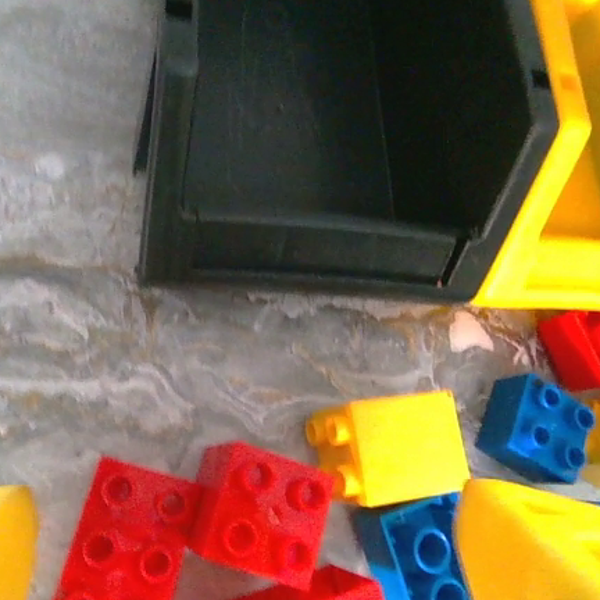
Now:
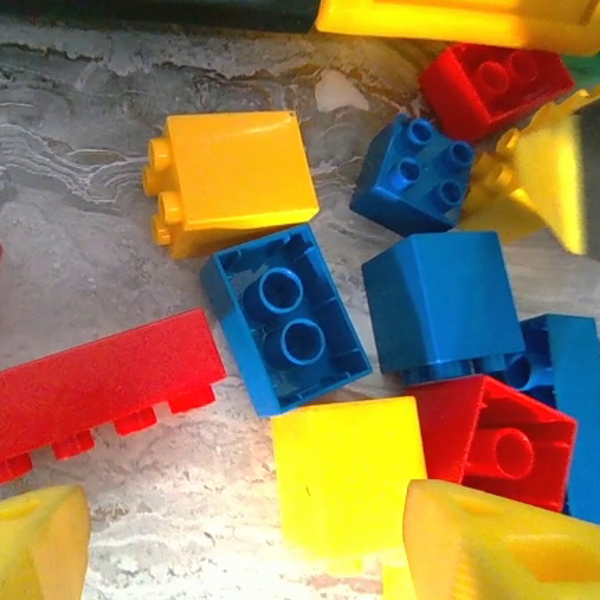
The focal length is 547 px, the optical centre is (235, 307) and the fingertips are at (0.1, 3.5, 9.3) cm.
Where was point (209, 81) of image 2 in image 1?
[362, 322]
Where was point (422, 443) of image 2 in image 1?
out of view
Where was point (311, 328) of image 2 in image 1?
[457, 588]
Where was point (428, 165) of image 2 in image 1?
[553, 424]
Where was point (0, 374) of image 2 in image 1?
out of view
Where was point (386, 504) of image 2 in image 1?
out of view
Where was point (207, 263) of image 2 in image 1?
[370, 519]
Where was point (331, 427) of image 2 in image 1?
out of view
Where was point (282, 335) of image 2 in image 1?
[432, 595]
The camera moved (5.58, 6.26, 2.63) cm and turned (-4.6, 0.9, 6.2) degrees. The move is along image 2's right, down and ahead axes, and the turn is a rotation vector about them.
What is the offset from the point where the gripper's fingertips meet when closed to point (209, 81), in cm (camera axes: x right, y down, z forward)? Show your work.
Same point in image 1: (362, 322)
Lens distortion: small
With the camera's turn undone = (362, 322) rotated by (4.6, -0.9, -6.2) degrees = (352, 265)
Disparity in y = 265 − 81 = 184 px
Pixels from centre = 265 − 307 = -42 px
Depth = (focal length × move down − pixels from centre × move ahead) / disparity = (547 × 6.26 − (-42) × 2.63) / 184 = (3424.22 − (-110.46)) / 184 = 3534.68 / 184 = 19.2 cm
Right of the camera = (x − centre x) × depth / focal length = (209 − 235) × 19.2 / 547 = -0.9 cm
Down from the camera = (y − centre y) × depth / focal length = (81 − 307) × 19.2 / 547 = -7.9 cm
From the fingertips = (right, down, depth) − fingertips = (-0.9, -7.9, 19.2) − (0.1, 3.5, 9.3) = (-1.0, -11.4, 9.9) cm
Between the fingers? no
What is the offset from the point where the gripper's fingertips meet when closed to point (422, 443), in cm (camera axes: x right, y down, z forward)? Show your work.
Same point in image 1: out of view, so can't triangulate
Depth by eye ≈ 15.4 cm
Right of the camera = (x − centre x) × depth / focal length = (422 − 235) × 15.4 / 547 = 5.3 cm
Down from the camera = (y − centre y) × depth / focal length = (443 − 307) × 15.4 / 547 = 3.8 cm
From the fingertips = (right, down, depth) − fingertips = (5.3, 3.8, 15.4) − (0.1, 3.5, 9.3) = (5.2, 0.3, 6.1) cm
Between the fingers? no
